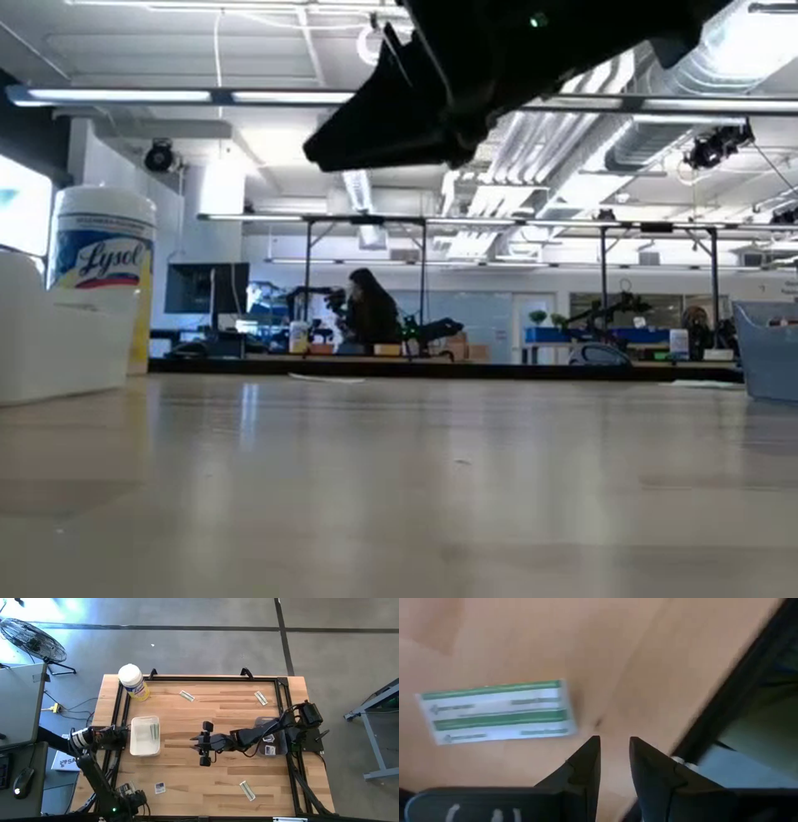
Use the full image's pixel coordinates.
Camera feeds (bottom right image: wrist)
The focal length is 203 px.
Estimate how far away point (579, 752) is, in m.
0.082
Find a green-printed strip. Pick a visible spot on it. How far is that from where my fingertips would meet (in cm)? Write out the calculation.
Where the fingertips would meet: at (618, 746), depth ~ 11.0 cm
Green-printed strip: at (499, 711), depth ~ 11.8 cm
Forward = object depth - fingertip depth = 11.8 - 11.0 = 0.8 cm
Right of the fingertips ~ -6.9 cm
Down from the fingertips ~ -1.9 cm
Total distance = sqrt(forward**2 + right**2 + down**2) = sqrt(0.8**2 + (-6.9)**2 + (-1.9)**2) = 7.2 cm
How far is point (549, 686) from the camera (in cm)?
11.2
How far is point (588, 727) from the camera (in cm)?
12.5
